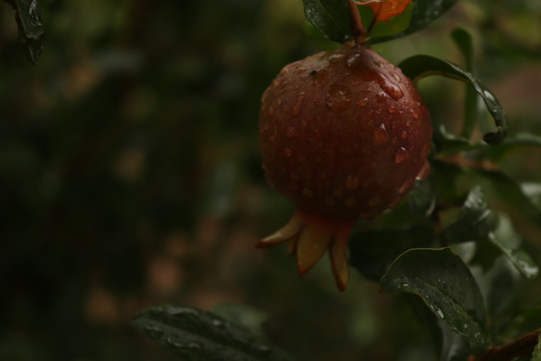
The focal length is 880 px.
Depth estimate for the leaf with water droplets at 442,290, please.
~33.9 centimeters.
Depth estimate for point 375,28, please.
~34.7 centimeters.
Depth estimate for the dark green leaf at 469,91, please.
~42.4 centimeters.
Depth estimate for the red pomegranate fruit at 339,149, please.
~32.7 centimeters.
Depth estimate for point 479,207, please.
~38.0 centimeters.
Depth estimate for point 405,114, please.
~33.3 centimeters.
